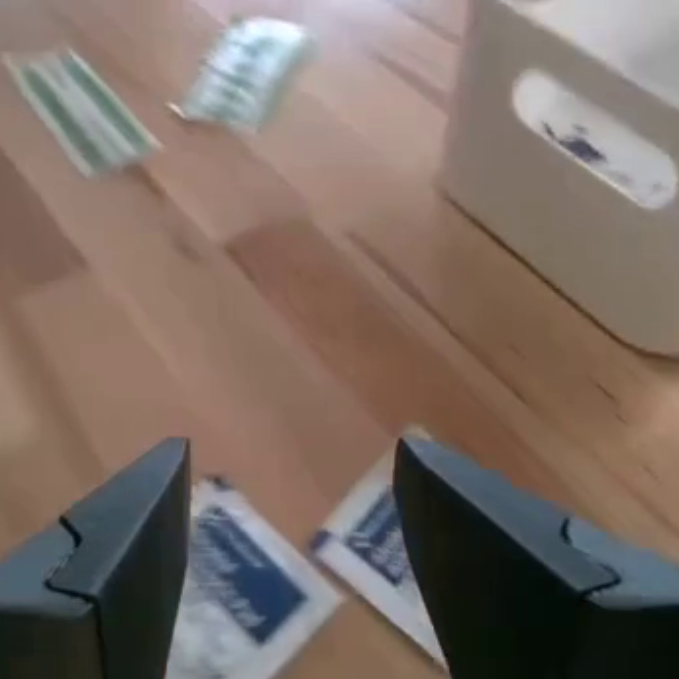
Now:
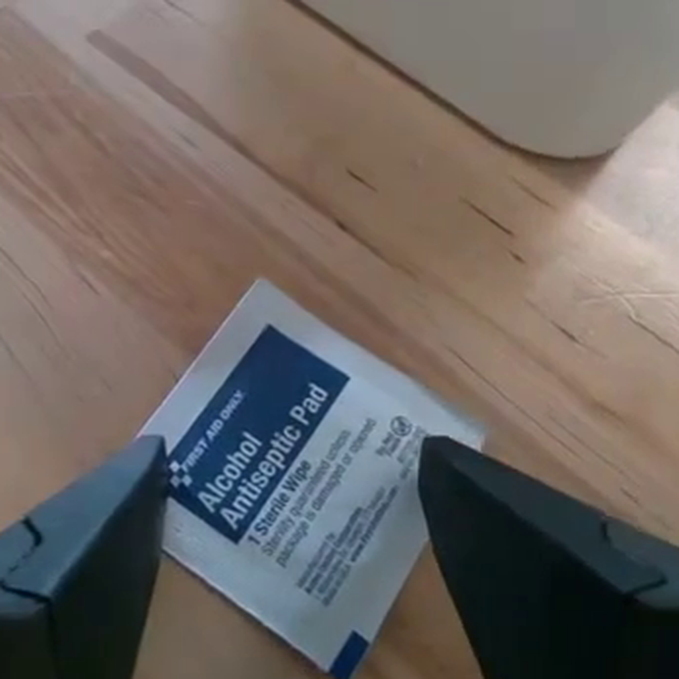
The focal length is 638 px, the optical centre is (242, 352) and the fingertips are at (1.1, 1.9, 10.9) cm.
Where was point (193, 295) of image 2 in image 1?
[400, 407]
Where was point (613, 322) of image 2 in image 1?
out of view
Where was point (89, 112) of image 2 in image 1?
[346, 284]
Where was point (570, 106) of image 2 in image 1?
[663, 312]
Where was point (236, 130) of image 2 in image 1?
[438, 308]
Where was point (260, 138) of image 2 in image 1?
[453, 315]
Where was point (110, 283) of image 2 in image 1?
[352, 390]
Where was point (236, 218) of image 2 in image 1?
[433, 364]
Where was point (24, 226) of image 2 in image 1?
[305, 349]
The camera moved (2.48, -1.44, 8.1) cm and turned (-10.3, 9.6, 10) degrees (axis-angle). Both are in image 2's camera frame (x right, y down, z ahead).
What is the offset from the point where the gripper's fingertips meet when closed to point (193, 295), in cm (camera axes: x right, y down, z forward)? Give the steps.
Same point in image 1: (400, 407)
Lens distortion: small
Corrected for the turn = (400, 407) rotated by (10.3, -9.6, -10) degrees = (288, 274)
Shift in x = 288 - 193 = 95 px
Pixels from centre = 288 - 242 = 46 px
Depth = (focal length * move right - pixels from centre * move ahead) / shift = (638 * 2.48 - 46 * 8.1) / 95 = (1582.24 - 372.6) / 95 = 1209.64 / 95 = 12.7 cm
Right of the camera = (x - centre x) * depth / focal length = (193 - 242) * 12.7 / 638 = -1.0 cm
Down from the camera = (y - centre y) * depth / focal length = (295 - 352) * 12.7 / 638 = -1.1 cm
Offset = (right, down, depth) - fingertips = (-1.0, -1.1, 12.7) - (1.1, 1.9, 10.9) = (-2.1, -3.0, 1.8) cm
Would the fingertips close on that exact spot? no
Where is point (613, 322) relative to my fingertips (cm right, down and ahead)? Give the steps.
Same point in image 1: out of view, so can't triangulate
Depth by eye ≈ 13.0 cm
Right of the camera = (x - centre x) * depth / focal length = (613 - 242) * 13.0 / 638 = 7.6 cm
Down from the camera = (y - centre y) * depth / focal length = (322 - 352) * 13.0 / 638 = -0.6 cm
Offset = (right, down, depth) - fingertips = (7.6, -0.6, 13.0) - (1.1, 1.9, 10.9) = (6.5, -2.5, 2.1) cm
Would the fingertips close on that exact spot? no
